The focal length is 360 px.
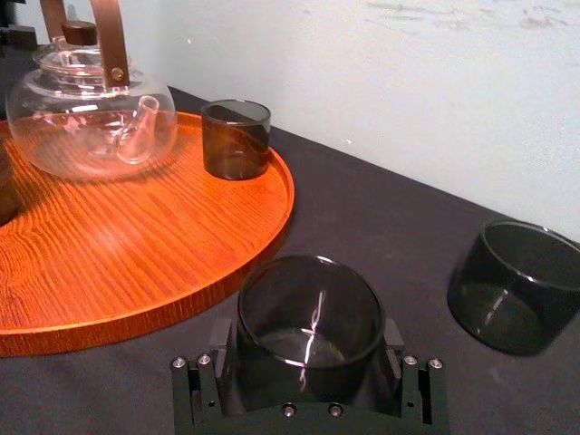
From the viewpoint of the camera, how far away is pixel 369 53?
1.290 feet

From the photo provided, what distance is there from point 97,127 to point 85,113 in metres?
0.013

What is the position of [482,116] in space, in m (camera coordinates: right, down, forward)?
(0.191, -0.107, 0.355)

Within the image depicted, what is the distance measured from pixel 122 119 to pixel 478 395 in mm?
323

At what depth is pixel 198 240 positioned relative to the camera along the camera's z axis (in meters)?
0.275

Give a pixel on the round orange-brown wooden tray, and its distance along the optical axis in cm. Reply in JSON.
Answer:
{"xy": [110, 263], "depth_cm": 24.4}

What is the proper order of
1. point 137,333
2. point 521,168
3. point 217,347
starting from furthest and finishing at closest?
point 521,168 → point 137,333 → point 217,347

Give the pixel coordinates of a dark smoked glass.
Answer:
(308, 313)

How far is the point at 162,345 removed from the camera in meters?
0.201

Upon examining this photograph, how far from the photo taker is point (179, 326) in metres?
0.213

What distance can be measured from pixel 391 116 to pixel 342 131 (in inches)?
2.73

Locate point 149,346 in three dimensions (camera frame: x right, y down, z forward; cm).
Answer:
(-8.0, 6.9, 19.9)

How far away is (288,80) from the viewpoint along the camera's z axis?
0.471 m

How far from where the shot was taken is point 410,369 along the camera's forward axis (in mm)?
148

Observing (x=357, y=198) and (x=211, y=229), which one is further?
(x=357, y=198)

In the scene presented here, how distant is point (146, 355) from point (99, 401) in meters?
0.030

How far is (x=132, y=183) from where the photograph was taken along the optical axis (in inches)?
13.01

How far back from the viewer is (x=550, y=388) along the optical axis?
0.206 m

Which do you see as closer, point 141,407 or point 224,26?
point 141,407
